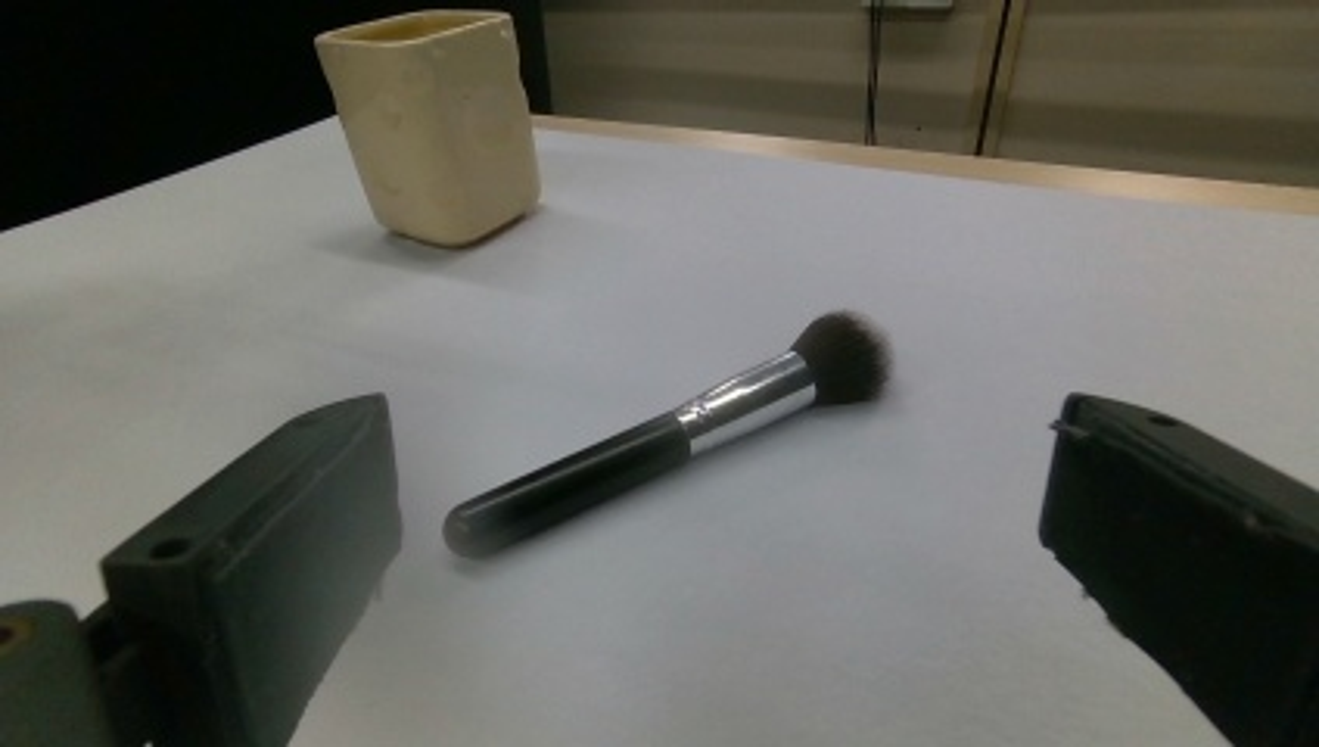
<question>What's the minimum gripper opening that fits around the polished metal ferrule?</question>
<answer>1.8 cm</answer>
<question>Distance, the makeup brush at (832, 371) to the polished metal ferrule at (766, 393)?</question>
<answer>2.6 cm</answer>
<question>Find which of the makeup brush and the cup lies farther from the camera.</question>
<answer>the cup</answer>
